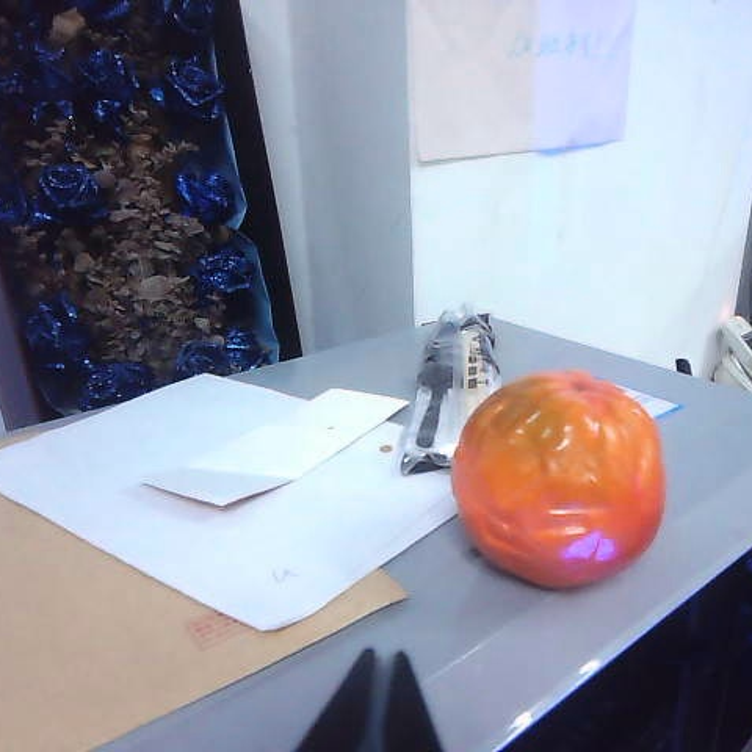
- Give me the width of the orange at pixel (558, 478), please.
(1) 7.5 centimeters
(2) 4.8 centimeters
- (1) 7.5 centimeters
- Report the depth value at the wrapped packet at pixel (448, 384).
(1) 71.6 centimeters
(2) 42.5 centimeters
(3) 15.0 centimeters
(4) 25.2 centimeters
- (2) 42.5 centimeters
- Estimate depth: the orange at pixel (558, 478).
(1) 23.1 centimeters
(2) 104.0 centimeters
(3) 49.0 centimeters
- (1) 23.1 centimeters
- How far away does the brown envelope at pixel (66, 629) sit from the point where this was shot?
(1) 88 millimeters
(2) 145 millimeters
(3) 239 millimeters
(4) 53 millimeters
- (3) 239 millimeters
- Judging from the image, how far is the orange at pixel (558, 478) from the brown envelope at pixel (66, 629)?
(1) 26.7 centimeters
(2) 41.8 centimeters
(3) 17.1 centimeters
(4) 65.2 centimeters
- (3) 17.1 centimeters
